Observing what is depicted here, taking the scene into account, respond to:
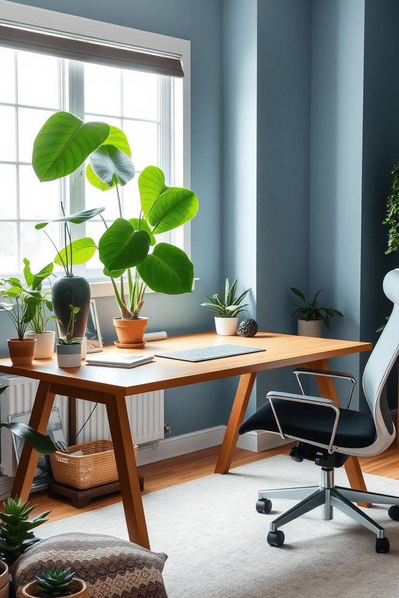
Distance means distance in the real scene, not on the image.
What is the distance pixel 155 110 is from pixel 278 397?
79.1 inches

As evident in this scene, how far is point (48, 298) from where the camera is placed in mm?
3867

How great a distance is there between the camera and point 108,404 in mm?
2844

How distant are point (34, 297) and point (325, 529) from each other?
4.93ft

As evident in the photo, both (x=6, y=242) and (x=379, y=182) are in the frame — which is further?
(x=379, y=182)

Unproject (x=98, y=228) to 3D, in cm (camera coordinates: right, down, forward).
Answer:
(-52, -37, 419)

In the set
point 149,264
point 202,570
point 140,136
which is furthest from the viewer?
point 140,136

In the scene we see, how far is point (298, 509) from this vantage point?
315cm

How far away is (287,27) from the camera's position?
4.66 metres

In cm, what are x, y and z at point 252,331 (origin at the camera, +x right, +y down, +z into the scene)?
(27, 17, 411)

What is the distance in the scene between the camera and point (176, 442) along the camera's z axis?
4480 millimetres

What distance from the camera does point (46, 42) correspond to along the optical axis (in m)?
3.74

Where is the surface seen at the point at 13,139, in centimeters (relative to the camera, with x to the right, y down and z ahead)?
(-87, -74, 376)

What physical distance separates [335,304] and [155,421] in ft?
4.42

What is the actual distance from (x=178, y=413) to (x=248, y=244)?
104cm

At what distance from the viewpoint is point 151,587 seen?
2.47 metres

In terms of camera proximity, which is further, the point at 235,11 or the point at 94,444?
the point at 235,11

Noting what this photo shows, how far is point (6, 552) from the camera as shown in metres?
2.62

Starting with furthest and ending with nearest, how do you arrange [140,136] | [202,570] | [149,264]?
[140,136], [149,264], [202,570]

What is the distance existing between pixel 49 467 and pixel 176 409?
0.95 m

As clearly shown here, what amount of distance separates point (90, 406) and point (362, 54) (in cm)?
251

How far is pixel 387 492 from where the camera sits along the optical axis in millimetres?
3755
